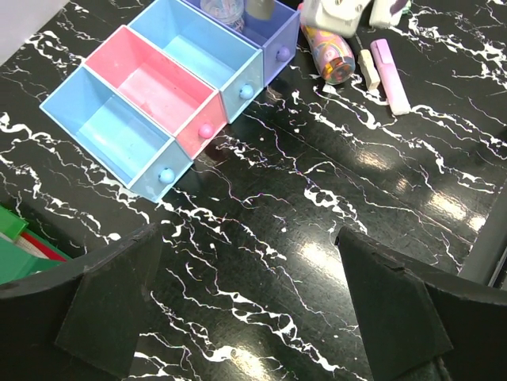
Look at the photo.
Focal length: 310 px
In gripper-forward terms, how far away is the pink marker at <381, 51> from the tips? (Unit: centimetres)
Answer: 34.8 cm
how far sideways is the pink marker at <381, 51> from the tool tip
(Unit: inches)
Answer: right: 7.0 in
